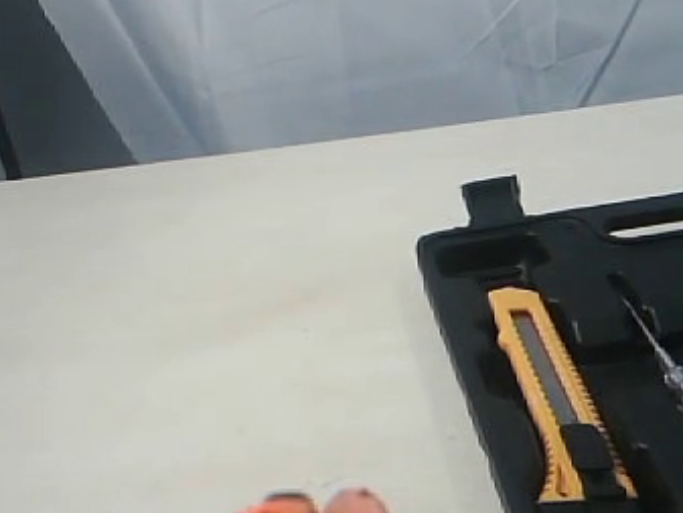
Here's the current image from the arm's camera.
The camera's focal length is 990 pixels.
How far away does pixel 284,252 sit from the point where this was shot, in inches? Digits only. 22.6
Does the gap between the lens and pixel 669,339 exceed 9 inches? yes
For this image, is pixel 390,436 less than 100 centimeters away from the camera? yes
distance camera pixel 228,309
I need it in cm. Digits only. 52.7
